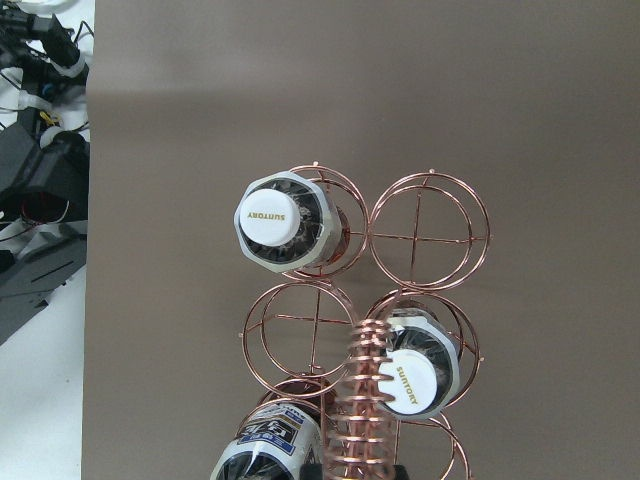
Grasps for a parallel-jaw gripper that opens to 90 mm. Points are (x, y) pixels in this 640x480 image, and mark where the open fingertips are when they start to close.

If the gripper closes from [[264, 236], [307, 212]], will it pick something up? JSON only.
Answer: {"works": false, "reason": "too_narrow"}

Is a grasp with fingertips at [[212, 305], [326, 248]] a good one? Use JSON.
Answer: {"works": false, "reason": "finger_hits_object"}

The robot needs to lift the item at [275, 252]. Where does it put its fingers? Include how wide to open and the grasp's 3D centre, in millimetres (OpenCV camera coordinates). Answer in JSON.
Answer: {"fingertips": [[229, 208], [344, 237]], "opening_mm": 81, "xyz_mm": [-23, -14, 316]}

